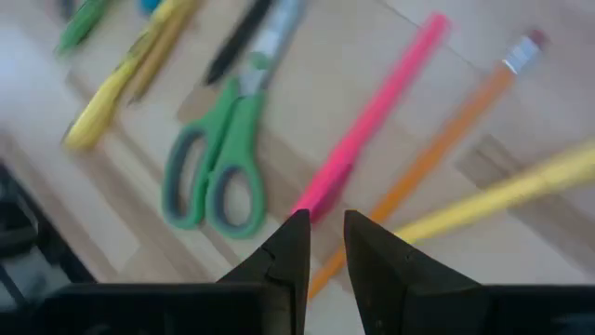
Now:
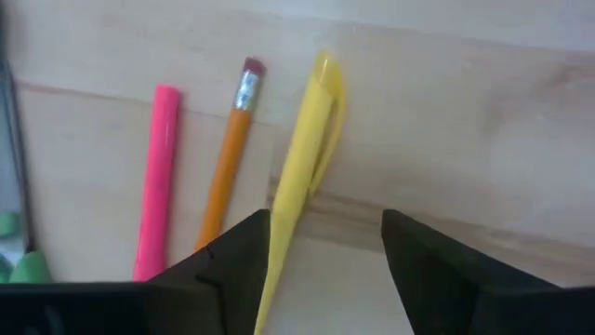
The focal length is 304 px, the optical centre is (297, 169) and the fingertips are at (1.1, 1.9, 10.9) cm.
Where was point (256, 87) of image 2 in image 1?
[532, 56]
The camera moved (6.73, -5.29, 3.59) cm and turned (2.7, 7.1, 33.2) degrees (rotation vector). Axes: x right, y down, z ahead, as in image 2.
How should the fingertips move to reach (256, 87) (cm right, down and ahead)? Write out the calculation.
Match in image 1: (532, 56)
Lens distortion: small
With the camera's turn undone = (532, 56) rotated by (-2.7, -7.1, -33.2) degrees = (390, -12)
Shift in x = 390 - 256 = 134 px
Pixels from centre = 390 - 297 = 93 px
Depth = (focal length · move right - pixels from centre · move ahead) / shift = (304 · 6.73 - 93 · 3.59) / 134 = (2045.92 - 333.87) / 134 = 1712.05 / 134 = 12.8 cm
Right of the camera = (x - centre x) · depth / focal length = (256 - 297) · 12.8 / 304 = -1.7 cm
Down from the camera = (y - centre y) · depth / focal length = (87 - 169) · 12.8 / 304 = -3.5 cm
From the fingertips = (right, down, depth) - fingertips = (-1.7, -3.5, 12.8) - (1.1, 1.9, 10.9) = (-2.8, -5.4, 1.9) cm
Is that point where the fingertips would close? no
